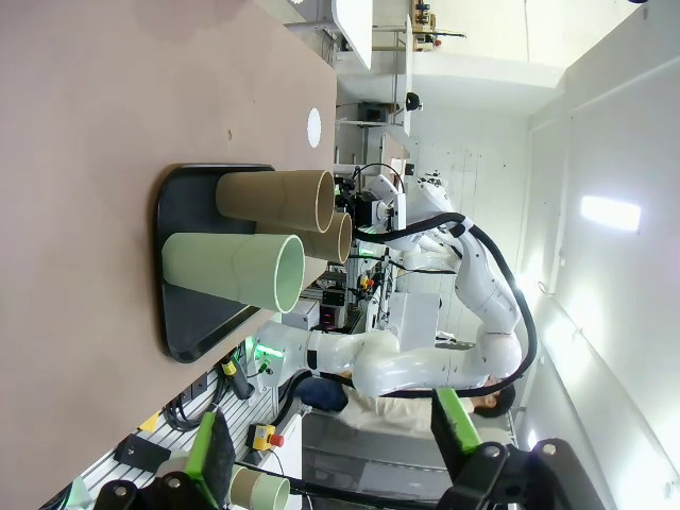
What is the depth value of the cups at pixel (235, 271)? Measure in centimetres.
38.7 cm
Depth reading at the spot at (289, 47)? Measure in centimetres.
68.5 cm
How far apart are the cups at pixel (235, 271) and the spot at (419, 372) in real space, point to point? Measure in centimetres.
67.3 cm
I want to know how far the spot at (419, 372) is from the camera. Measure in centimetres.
92.0 cm
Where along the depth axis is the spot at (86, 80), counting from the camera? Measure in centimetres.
27.5 cm
